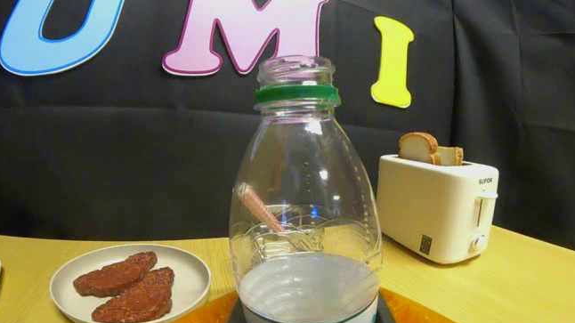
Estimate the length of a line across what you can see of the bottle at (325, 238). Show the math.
Physical span ≈ 5.7 cm
Edge pixels: (230, 238), (380, 238)
Span in pixels = 380 − 230 = 150 px
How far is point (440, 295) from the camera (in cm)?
29.9
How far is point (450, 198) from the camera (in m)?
0.37
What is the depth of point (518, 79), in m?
0.77
